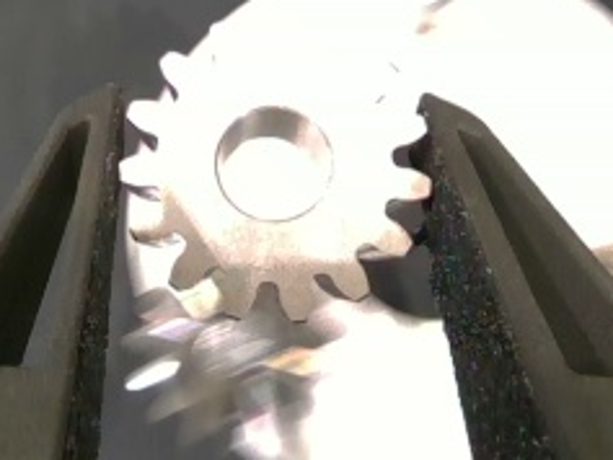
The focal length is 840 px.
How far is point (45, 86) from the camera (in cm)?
21.8
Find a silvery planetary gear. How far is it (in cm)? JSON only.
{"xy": [270, 184], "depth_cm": 11.4}
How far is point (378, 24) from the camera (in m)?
0.215
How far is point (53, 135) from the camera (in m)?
0.108
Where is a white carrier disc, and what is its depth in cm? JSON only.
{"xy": [534, 68], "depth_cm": 21.5}
